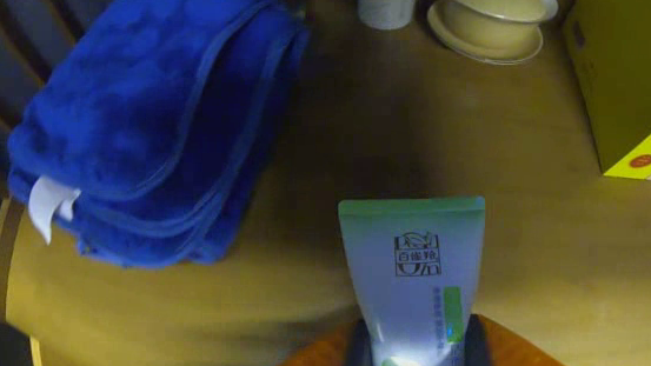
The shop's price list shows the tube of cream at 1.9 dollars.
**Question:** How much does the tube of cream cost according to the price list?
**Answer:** The tube of cream costs 1.9 dollars.

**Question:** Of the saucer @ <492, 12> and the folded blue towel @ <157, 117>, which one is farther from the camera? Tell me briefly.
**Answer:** The farther one is the saucer.

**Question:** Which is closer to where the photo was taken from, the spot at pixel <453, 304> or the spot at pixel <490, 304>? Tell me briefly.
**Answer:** The spot at pixel <453, 304> is nearer the lens.

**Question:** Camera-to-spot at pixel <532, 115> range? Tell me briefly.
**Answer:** About 0.234 metres.

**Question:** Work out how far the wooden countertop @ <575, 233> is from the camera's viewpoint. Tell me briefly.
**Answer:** It's about 0.190 metres away.

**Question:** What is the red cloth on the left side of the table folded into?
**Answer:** The cloth is blue, not red.

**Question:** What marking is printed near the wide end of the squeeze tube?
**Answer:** It has a dark logo with Chinese characters in it.

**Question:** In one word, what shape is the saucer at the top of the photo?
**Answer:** Round

